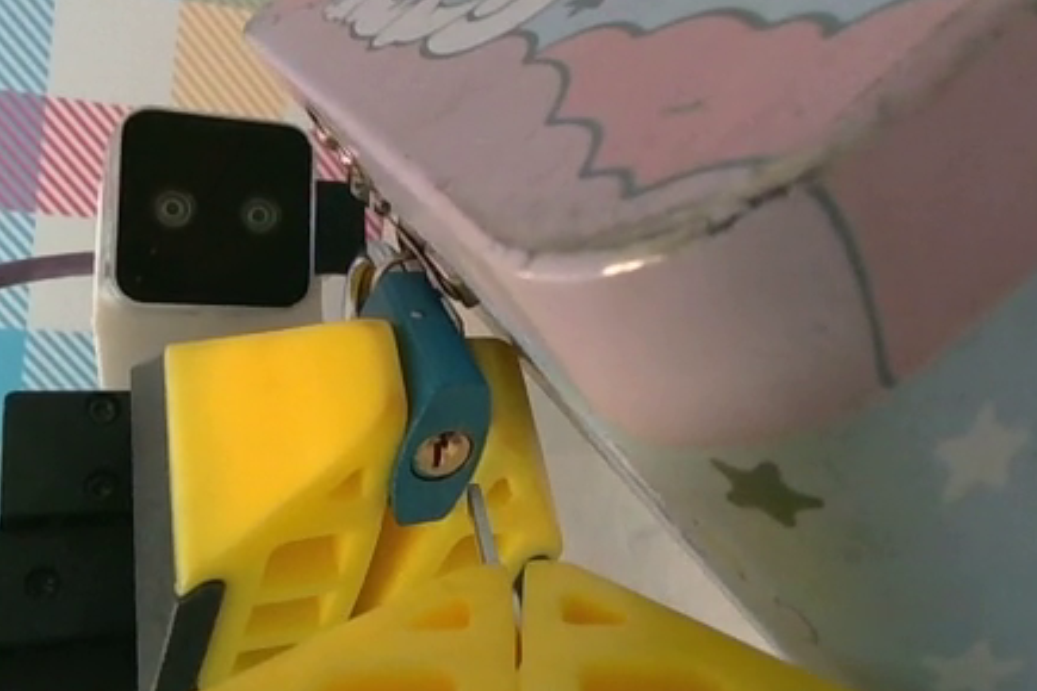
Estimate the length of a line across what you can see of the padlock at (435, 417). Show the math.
Real size: about 3.2 cm
Endpoints: (413, 269), (450, 509)
Size in the image = sqrt((450 - 413)^2 + (509 - 269)^2) = 243 px
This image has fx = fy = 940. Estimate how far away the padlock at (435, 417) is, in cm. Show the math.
Distance = focal length * real size / size in the image = 940 * 3.2 / 243 = 12.4 cm
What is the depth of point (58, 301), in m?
0.702
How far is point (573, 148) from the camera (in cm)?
6.3
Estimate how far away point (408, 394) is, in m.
0.117
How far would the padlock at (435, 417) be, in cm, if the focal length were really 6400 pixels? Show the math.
Distance = focal length * real size / size in the image = 6400 * 3.2 / 243 = 84.3 cm
